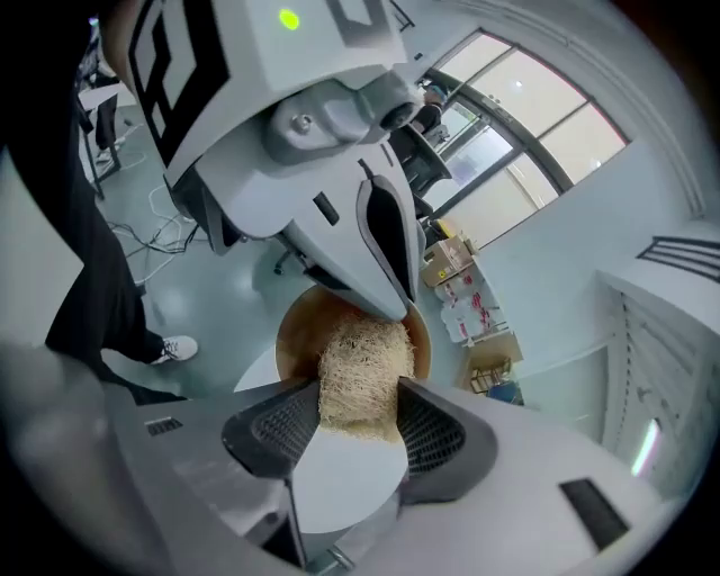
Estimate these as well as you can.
- Which sits in front relative to the camera, the spot at pixel <473, 174> or the spot at pixel <231, 315>?
- The spot at pixel <231, 315>
- How far does the camera sit from the spot at pixel <424, 203>?
- 0.55 meters
- Which one is closer to the lens, the spot at pixel <423, 311> or the spot at pixel <467, 345>, in this image?
- The spot at pixel <423, 311>
- how far between the spot at pixel <423, 311> and the spot at pixel <492, 298>
- 1.11 meters
- What depth would a depth sensor at the camera report for the spot at pixel <510, 259>?
- 2.02 meters
- Q: distance between the spot at pixel <467, 345> and the spot at pixel <473, 174>?
- 2.90 meters
- what depth is the spot at pixel <492, 298> at
- 2.07 meters
- what's the real distance the spot at pixel <424, 203> to the spot at pixel <231, 315>
- 1.09 meters
